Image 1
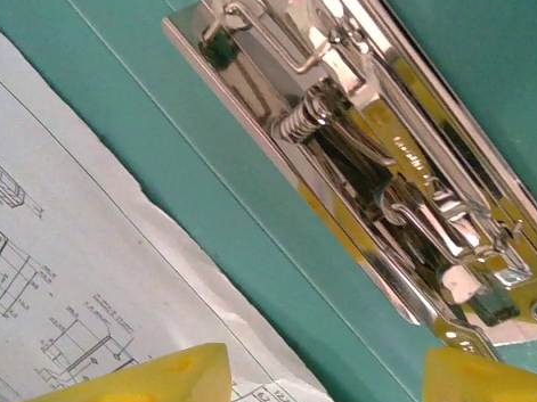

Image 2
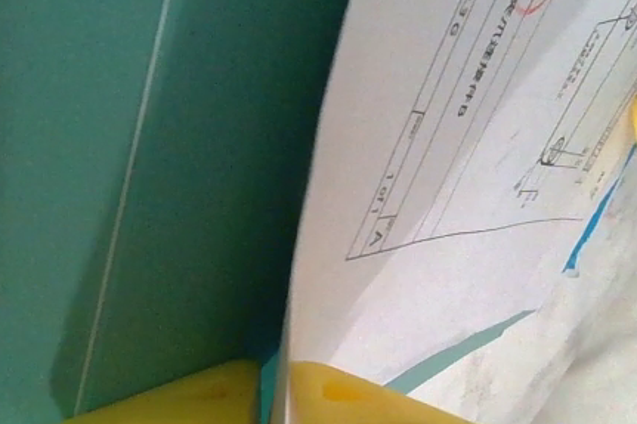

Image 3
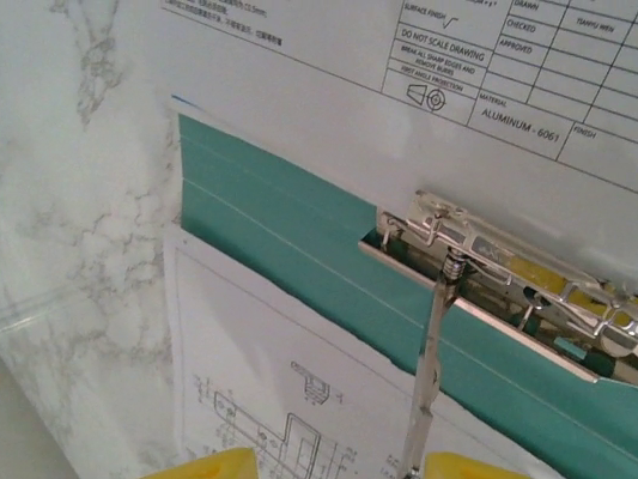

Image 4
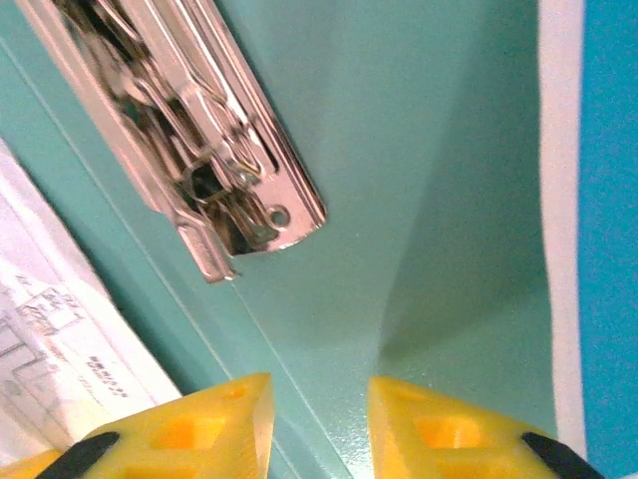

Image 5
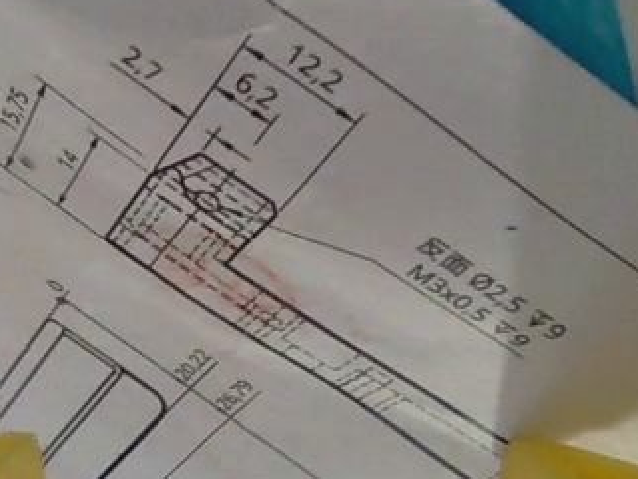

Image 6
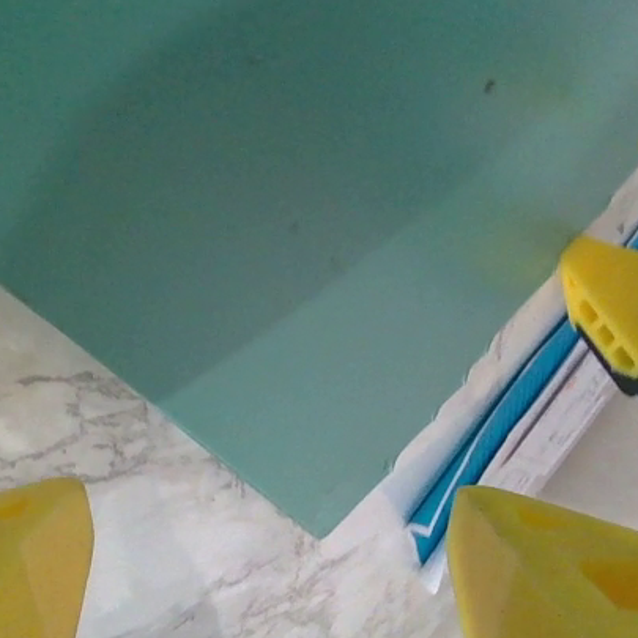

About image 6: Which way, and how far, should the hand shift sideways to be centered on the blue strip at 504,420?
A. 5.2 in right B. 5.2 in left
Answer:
A
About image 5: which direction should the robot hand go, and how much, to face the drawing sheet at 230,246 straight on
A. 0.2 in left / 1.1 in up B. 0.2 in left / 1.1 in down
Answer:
A
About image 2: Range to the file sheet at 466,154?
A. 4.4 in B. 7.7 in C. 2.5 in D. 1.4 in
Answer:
A
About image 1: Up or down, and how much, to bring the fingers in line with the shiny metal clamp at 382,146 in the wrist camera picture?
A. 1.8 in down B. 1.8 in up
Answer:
B
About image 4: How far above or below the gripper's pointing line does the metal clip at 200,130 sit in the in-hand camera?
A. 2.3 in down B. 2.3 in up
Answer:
B
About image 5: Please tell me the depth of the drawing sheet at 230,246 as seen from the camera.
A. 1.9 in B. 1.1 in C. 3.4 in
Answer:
C
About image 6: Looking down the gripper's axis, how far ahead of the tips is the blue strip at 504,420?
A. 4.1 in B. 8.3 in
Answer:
B
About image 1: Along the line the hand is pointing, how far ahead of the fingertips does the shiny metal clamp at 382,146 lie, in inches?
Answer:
0.4 in
